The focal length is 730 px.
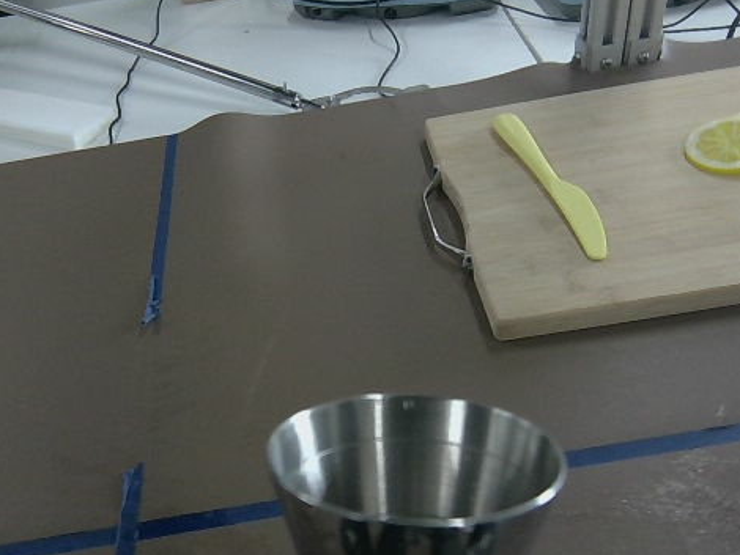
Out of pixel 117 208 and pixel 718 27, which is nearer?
pixel 117 208

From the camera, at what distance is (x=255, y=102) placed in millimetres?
903

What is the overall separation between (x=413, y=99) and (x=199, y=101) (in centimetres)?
38.0

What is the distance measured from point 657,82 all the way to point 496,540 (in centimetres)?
52.0

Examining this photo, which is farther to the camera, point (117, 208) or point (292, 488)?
point (117, 208)

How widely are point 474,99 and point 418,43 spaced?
37.9 centimetres

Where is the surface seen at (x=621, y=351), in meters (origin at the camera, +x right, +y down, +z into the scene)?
(0.141, 0.042, 0.415)

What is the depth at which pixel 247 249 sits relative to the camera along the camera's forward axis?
52.1cm

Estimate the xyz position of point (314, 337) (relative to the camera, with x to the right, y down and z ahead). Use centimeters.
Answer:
(-3.4, 3.7, 44.9)

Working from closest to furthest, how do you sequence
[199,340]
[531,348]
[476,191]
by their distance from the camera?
[531,348], [199,340], [476,191]

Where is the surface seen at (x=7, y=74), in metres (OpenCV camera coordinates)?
(-0.524, -0.293, 1.057)

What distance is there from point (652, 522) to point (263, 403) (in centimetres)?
21.0

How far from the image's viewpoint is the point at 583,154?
53.5 centimetres

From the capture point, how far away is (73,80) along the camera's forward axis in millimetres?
1017

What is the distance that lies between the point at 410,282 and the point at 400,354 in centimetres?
6.3

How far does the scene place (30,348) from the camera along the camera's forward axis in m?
0.468

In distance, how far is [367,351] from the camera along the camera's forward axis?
0.435m

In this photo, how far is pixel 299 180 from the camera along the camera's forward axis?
581mm

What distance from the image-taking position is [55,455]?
0.400 meters

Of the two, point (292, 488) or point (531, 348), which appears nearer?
point (292, 488)

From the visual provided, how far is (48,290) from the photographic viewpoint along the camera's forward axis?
0.512 meters

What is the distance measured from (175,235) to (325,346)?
172 mm

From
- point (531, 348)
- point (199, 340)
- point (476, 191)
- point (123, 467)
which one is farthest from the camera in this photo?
point (476, 191)
